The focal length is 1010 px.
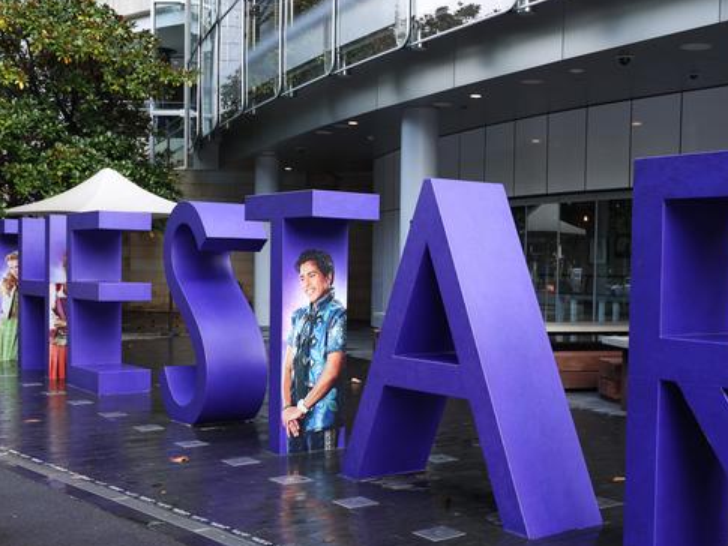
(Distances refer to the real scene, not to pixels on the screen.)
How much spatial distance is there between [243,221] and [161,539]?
471cm

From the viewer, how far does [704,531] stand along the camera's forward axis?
19.0ft

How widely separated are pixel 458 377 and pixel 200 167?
2088 centimetres

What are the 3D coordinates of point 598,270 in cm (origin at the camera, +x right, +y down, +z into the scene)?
(412, -4, 1771)

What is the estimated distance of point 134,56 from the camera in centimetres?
2024

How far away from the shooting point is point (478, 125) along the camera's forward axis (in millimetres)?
19266

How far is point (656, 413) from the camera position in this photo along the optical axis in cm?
557

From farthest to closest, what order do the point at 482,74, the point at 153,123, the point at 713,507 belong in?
the point at 153,123, the point at 482,74, the point at 713,507

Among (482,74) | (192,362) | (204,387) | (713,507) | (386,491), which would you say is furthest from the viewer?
(192,362)

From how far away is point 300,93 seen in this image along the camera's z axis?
17.6 meters

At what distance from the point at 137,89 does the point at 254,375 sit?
36.7 feet

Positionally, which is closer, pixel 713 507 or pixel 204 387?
pixel 713 507

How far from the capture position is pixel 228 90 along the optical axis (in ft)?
69.3

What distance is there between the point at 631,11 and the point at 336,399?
18.0ft

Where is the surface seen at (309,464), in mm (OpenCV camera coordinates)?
(-467, 1655, 8696)

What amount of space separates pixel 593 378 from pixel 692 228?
7.91 meters

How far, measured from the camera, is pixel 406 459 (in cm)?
819

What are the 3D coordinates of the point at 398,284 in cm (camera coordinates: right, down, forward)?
(26, 9, 762)

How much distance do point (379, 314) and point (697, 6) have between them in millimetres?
12067

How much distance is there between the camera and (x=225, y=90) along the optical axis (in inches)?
843

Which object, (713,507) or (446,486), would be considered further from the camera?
(446,486)

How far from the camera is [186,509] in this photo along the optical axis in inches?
280

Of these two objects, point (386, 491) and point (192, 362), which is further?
point (192, 362)
